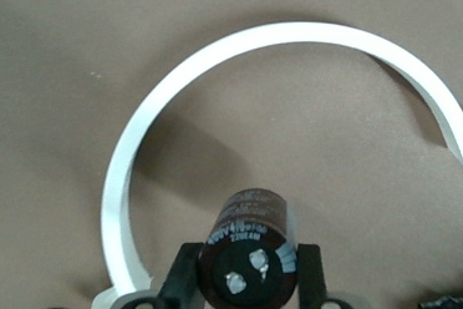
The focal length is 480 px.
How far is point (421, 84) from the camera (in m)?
0.19
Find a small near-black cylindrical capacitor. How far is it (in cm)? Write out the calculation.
Location: (248, 253)
Edge pixels: (201, 253), (295, 253)
Span in pixels = 295 - 201 = 94 px
Real span ≈ 2.8 cm
Distance = focal length × real span / span in pixels = 480 × 2.8 / 94 = 14.3 cm
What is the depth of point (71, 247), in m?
0.21
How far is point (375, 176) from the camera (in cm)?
21.9
